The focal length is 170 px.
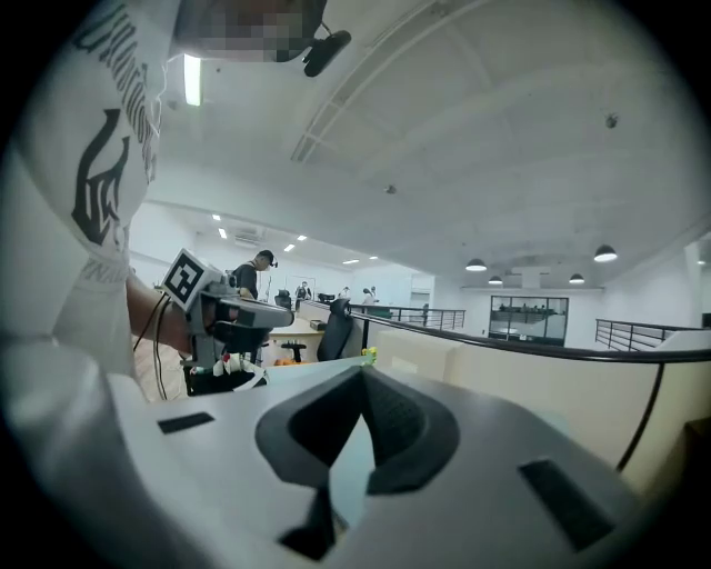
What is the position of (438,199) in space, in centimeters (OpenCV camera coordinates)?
(171.9, -184.5, 336.3)

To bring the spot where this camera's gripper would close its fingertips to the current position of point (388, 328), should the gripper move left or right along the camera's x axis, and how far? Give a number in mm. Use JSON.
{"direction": "right", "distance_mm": 203}

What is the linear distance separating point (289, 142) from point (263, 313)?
3.04 meters

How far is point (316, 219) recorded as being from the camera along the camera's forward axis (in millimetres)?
2882

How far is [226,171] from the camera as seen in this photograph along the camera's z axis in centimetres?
187.4

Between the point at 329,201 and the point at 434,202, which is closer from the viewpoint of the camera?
the point at 329,201

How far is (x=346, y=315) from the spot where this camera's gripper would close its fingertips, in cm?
131.1

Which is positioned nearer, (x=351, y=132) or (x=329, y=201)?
(x=351, y=132)

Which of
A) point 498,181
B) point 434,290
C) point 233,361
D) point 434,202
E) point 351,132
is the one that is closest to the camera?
point 233,361

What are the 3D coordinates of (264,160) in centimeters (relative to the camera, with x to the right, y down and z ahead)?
(-161.1, -200.0, 218.0)

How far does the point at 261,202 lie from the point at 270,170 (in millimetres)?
592

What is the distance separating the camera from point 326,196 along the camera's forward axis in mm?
2889

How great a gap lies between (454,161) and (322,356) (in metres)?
3.49

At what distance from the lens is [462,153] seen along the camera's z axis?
209.4 cm

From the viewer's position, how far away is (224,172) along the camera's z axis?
73.45 inches

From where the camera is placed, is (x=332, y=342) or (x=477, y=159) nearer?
(x=332, y=342)

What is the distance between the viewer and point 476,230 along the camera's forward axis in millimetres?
4112

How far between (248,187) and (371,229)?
98.28 inches

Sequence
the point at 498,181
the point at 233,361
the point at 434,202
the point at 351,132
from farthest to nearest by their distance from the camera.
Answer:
the point at 434,202 → the point at 498,181 → the point at 351,132 → the point at 233,361

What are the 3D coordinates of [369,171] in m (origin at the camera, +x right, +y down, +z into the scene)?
(0.137, -2.072, 2.828)

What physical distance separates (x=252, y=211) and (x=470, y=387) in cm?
318.5

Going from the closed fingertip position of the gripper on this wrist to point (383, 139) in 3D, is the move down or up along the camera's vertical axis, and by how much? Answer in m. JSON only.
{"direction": "up", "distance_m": 2.246}

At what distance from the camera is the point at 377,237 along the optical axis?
12.143 feet

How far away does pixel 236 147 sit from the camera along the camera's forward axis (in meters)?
1.87

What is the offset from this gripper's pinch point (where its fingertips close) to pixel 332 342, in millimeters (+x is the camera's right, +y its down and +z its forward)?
(-248, 485, 1282)

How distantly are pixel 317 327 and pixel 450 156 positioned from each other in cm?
329.5

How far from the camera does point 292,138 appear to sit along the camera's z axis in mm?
1942
